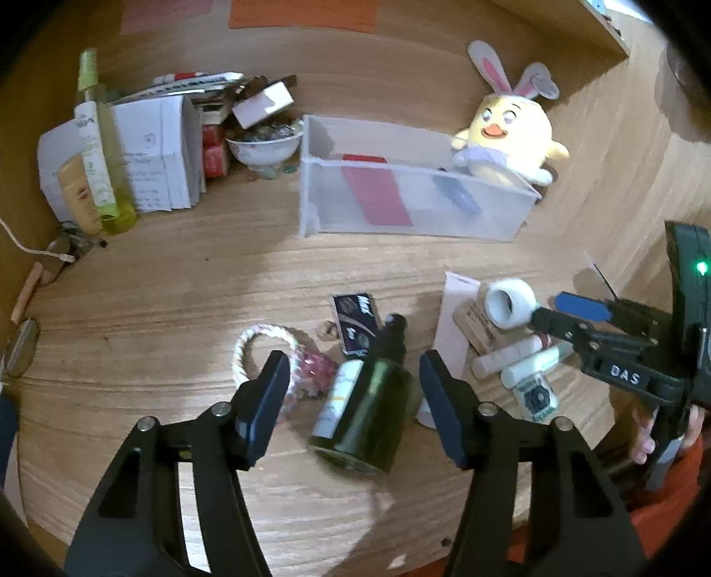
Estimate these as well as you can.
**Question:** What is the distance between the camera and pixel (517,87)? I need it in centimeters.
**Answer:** 31.8

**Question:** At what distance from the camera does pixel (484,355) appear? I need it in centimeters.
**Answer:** 17.3

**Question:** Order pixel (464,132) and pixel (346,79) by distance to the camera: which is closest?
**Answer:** pixel (346,79)

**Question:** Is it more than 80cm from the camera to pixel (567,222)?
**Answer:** No

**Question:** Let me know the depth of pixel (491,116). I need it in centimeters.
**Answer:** 33.5

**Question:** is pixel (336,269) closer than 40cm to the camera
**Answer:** Yes

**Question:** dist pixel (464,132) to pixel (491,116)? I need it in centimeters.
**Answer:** 8.9

